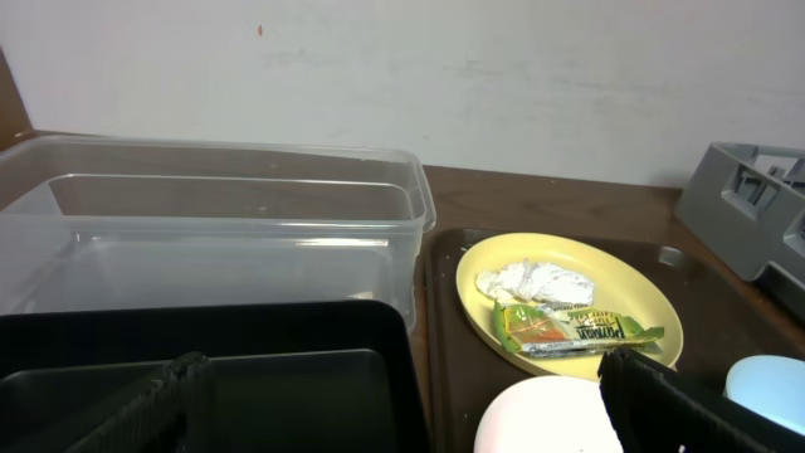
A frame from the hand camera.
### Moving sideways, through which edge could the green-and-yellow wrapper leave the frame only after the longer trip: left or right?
left

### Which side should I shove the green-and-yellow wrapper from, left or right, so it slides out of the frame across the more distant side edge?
right

